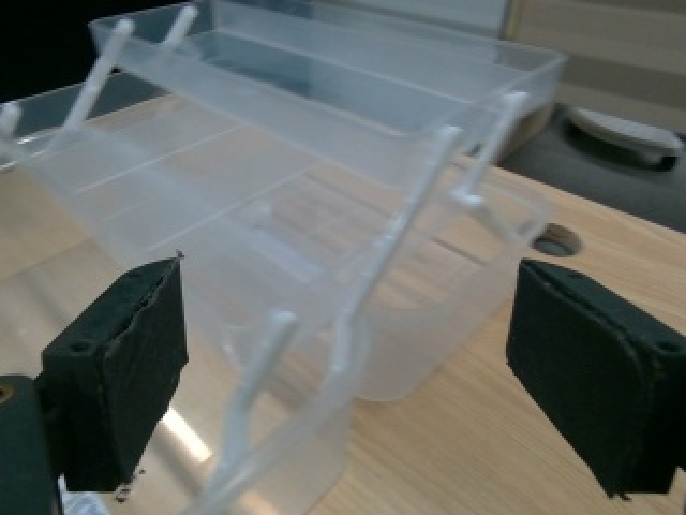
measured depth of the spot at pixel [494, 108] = 23 cm
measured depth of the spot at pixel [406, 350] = 29 cm
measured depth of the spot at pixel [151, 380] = 8 cm
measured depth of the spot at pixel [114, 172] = 30 cm
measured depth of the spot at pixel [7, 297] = 34 cm
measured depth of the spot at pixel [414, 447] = 27 cm
